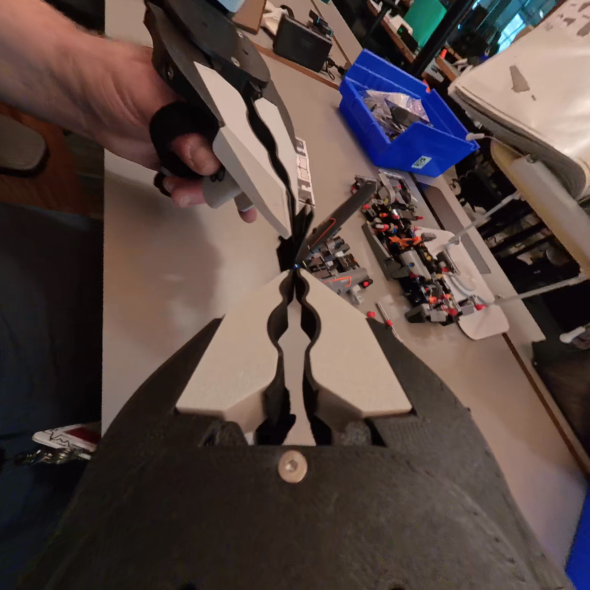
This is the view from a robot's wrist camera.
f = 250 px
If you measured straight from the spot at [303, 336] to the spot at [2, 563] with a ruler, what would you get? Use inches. It's about 10.4 in.
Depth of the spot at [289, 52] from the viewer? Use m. About 0.532 m.
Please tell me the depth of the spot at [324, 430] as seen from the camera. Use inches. It's 8.8 in away.
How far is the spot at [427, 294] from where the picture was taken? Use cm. It's about 35.1 cm away.
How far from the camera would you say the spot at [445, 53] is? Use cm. 274.0 cm, roughly.
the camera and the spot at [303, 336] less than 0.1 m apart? no
